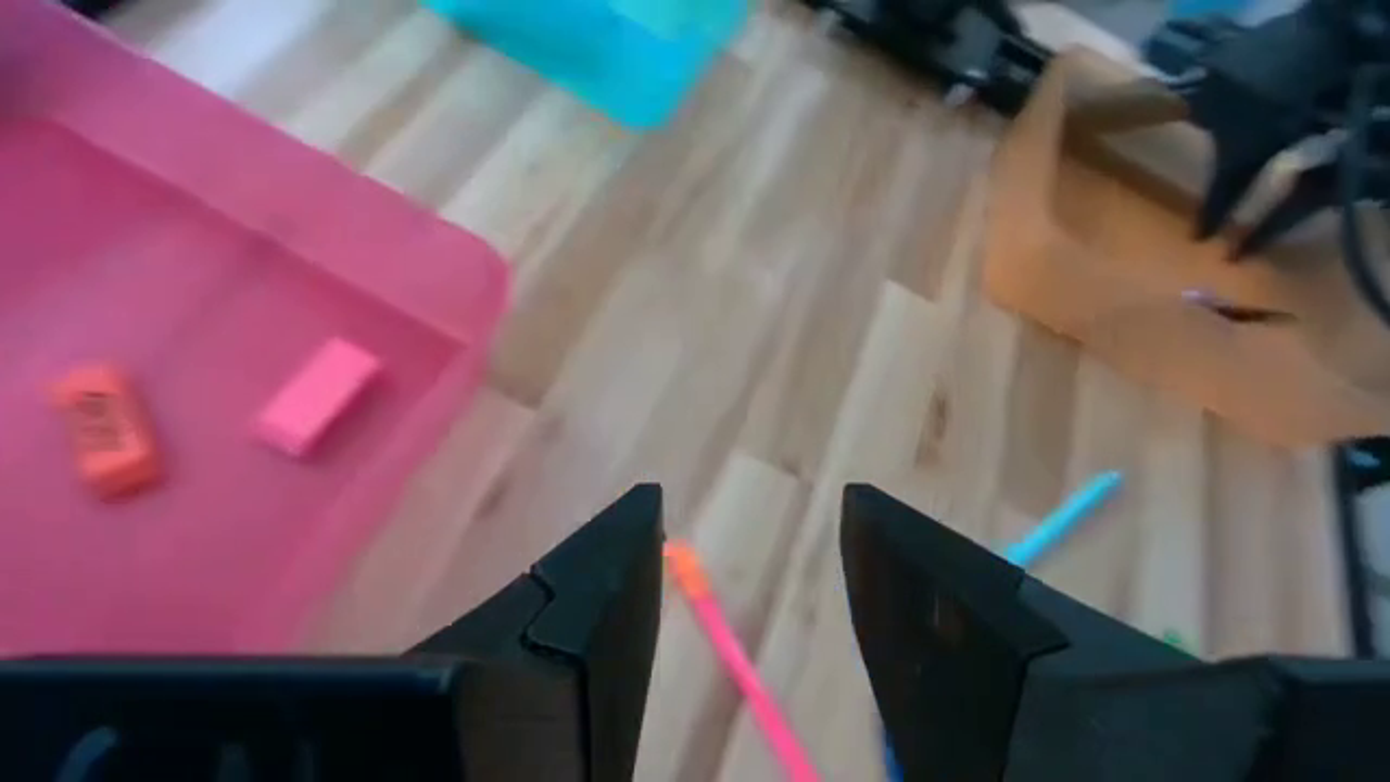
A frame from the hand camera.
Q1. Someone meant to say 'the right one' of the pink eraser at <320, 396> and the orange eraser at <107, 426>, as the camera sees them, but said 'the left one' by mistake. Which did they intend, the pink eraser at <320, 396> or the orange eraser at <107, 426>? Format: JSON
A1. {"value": "the pink eraser"}

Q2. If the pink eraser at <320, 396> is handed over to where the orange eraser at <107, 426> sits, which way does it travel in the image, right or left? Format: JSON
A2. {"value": "left"}

